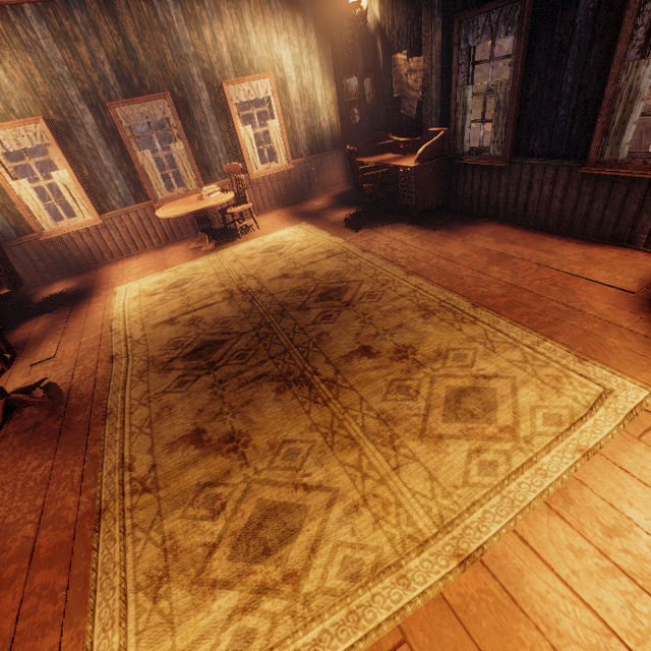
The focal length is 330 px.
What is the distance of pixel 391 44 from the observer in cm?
532

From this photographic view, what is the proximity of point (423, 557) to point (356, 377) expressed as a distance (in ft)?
4.29

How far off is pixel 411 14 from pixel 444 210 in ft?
9.25

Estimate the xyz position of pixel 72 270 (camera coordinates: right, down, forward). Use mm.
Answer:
(-4893, -1073, 6301)

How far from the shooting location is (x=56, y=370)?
3666 millimetres

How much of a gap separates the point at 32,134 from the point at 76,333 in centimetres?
358

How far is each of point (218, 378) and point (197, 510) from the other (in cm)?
118

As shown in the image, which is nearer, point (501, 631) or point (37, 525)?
point (501, 631)

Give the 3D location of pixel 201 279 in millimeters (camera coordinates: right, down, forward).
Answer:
(-1854, -694, 4883)

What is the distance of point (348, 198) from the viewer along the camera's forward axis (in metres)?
7.18

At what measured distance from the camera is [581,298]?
3053 millimetres

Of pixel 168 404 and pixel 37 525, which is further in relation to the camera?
pixel 168 404

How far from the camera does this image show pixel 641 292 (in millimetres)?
2971

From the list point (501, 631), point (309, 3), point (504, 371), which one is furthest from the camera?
point (309, 3)

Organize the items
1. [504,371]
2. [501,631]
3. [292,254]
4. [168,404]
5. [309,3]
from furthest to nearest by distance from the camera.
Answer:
1. [309,3]
2. [292,254]
3. [168,404]
4. [504,371]
5. [501,631]

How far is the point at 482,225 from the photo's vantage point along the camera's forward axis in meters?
4.78

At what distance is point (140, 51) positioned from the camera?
5422 millimetres

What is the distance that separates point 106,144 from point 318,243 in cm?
424

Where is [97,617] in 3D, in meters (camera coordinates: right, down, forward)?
(-1.17, 1.49, 1.66)

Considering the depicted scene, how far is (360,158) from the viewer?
6.15m

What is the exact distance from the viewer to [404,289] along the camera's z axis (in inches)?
143

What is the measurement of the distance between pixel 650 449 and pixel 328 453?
6.18 ft

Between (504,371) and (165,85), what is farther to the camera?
(165,85)
